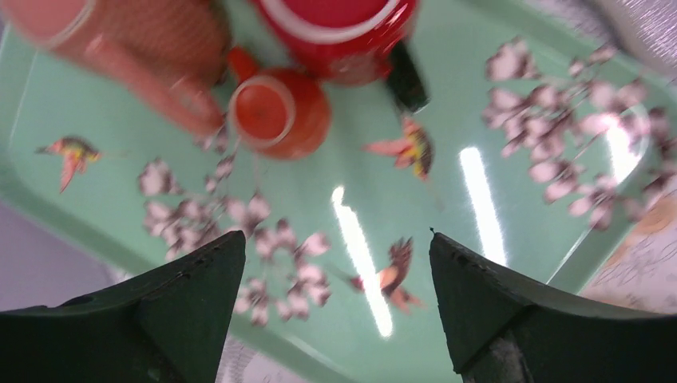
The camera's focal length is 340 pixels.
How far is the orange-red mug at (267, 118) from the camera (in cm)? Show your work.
Physical size ~ 5.3 cm
Edges: (254, 150), (288, 69)
Size in pixels = sqrt((288 - 254)**2 + (150 - 69)**2) = 88 px
Depth = focal length * physical size / size in pixels = 340 * 5.3 / 88 = 20.5 cm
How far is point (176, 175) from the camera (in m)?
0.267
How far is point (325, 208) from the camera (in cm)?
25.9
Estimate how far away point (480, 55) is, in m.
0.227
